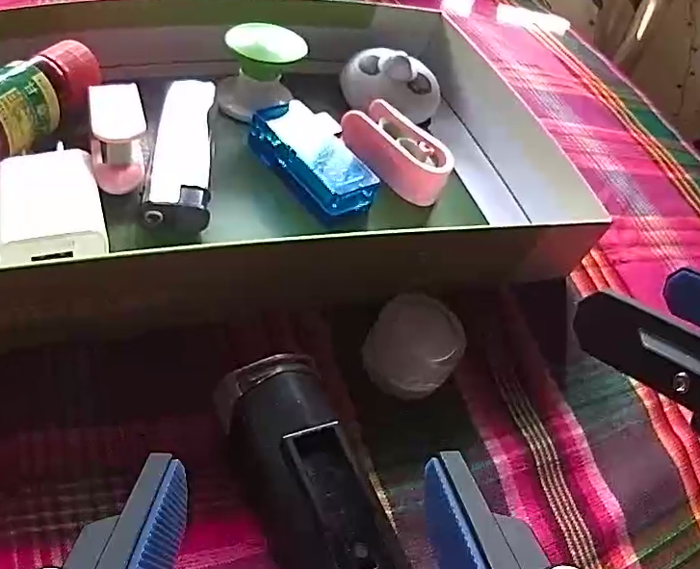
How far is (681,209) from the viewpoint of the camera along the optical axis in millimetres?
309

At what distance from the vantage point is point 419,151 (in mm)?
228

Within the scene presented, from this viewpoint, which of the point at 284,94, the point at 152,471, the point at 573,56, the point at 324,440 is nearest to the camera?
the point at 152,471

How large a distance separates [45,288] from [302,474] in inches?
2.95

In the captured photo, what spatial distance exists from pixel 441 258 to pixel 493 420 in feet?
0.173

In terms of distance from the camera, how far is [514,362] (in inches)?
7.74

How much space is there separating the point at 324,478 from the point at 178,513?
3.5cm

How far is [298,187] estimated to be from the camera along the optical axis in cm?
21.0

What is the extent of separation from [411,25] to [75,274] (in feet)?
0.719

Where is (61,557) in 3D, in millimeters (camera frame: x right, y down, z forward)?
(-67, 64, 116)

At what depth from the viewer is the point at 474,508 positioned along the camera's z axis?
9.7 centimetres

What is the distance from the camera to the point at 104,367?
151mm

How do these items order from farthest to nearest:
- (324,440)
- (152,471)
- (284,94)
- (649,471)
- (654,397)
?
1. (284,94)
2. (654,397)
3. (649,471)
4. (324,440)
5. (152,471)

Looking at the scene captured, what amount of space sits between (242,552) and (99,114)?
14.3 centimetres

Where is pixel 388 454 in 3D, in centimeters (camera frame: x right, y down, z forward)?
(1.1, 4.7, 16.0)

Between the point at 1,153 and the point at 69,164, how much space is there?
2.9cm

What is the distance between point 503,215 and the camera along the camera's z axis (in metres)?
0.244

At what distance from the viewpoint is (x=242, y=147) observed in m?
0.222

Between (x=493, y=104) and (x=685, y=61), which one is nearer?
(x=493, y=104)

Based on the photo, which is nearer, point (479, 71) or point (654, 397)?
point (654, 397)

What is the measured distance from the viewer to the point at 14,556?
112 millimetres

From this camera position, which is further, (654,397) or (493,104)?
(493,104)

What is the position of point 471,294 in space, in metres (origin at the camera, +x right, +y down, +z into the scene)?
(0.043, 0.003, 0.209)
